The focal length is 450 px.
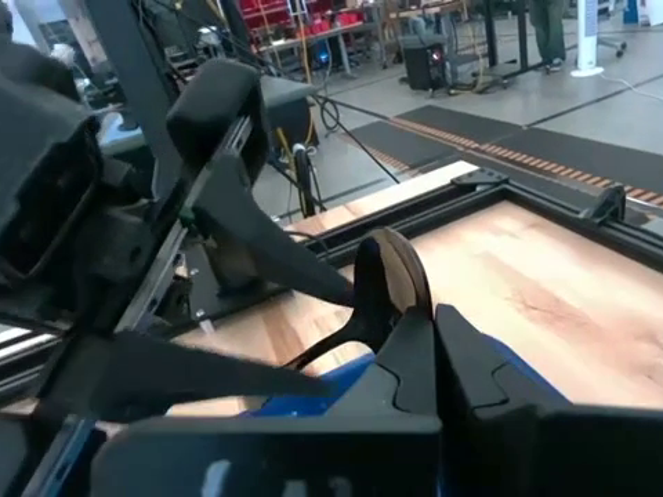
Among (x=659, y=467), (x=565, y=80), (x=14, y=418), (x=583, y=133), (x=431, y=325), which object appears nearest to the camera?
(x=659, y=467)

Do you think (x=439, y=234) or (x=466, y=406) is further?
(x=439, y=234)

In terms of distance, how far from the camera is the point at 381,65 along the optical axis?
5416mm

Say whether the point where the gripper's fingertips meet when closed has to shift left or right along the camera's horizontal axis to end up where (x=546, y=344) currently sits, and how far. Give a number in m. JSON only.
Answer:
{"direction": "right", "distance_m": 0.161}

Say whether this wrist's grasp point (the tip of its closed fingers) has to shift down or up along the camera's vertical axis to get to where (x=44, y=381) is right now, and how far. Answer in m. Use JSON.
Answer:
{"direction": "down", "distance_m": 0.022}

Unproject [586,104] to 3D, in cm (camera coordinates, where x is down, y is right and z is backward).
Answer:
(-125.8, 221.8, -365.2)

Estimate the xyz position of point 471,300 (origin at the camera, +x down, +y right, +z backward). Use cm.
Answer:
(5.3, 14.3, -44.1)

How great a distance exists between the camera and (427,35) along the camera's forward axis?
15.614ft

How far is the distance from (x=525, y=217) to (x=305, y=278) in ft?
1.50

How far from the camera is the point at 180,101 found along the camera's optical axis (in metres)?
0.18

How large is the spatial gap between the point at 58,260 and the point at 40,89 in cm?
5.3

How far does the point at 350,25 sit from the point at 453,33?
3.754 ft

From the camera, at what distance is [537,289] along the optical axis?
42.5cm

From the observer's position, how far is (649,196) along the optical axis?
216.4cm

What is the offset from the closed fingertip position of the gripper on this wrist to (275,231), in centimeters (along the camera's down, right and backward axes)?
(-2.6, -4.3, -7.2)

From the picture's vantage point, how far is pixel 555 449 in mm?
40

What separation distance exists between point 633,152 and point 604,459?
3.29m

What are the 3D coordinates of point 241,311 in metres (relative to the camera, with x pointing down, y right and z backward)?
(0.074, -0.104, -0.533)

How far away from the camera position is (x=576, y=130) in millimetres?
3189

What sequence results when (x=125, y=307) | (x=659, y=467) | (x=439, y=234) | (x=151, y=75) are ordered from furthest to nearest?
(x=439, y=234) > (x=151, y=75) > (x=125, y=307) > (x=659, y=467)

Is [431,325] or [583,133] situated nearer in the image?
[431,325]

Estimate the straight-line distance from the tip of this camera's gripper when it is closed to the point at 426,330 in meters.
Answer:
0.02

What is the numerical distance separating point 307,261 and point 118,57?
1.079ft

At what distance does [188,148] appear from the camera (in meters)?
0.19

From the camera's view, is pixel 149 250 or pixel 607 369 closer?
pixel 149 250

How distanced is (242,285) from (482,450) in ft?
1.64

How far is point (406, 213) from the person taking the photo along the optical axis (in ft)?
2.05
